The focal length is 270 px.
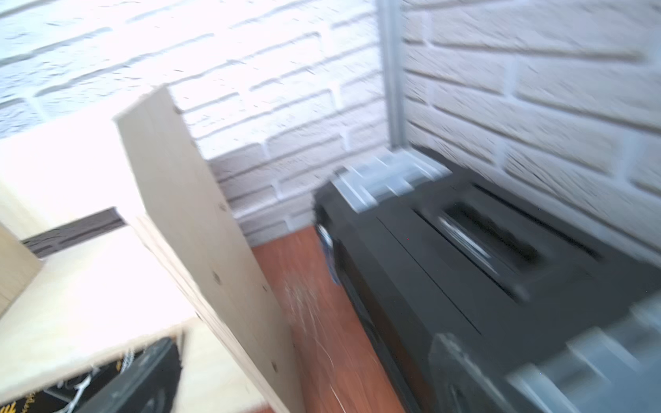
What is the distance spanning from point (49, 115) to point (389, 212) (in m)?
0.553

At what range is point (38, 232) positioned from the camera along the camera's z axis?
229 millimetres

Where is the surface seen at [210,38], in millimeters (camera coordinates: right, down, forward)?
(-203, -264, 429)

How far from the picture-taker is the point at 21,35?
0.347 metres

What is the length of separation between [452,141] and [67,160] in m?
0.507

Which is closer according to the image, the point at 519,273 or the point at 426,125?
the point at 519,273

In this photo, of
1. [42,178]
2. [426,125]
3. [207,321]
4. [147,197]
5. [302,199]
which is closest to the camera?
[147,197]

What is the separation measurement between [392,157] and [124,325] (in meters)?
0.343

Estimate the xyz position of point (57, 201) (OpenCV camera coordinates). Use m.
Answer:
(-0.247, -0.004, 0.221)

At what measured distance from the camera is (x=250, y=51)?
0.455m

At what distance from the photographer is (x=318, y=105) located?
0.528m

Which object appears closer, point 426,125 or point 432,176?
point 432,176

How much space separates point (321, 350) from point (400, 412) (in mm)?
121

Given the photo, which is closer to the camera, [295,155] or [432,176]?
[432,176]

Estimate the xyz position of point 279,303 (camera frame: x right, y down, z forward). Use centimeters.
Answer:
(-9.1, 15.8, 46.4)

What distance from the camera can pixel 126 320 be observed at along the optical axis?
18.1 cm

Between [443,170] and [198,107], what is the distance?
422 millimetres

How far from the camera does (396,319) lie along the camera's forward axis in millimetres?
221

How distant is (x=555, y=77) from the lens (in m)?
0.291

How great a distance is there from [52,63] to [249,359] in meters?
0.512

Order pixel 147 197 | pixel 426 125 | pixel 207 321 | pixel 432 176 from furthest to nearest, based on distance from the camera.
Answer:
pixel 426 125 > pixel 432 176 > pixel 207 321 > pixel 147 197

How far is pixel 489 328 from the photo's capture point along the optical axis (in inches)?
7.61

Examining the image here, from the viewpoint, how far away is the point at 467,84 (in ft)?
1.301
